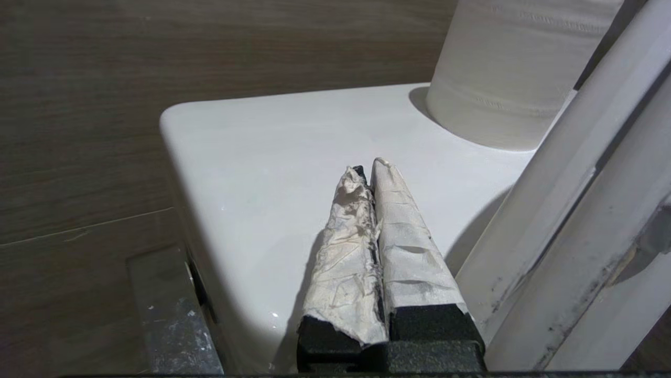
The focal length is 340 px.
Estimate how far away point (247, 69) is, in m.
0.305
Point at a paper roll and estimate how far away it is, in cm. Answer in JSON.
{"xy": [513, 69], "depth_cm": 19.9}
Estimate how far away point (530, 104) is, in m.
0.211
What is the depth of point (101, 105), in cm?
26.3
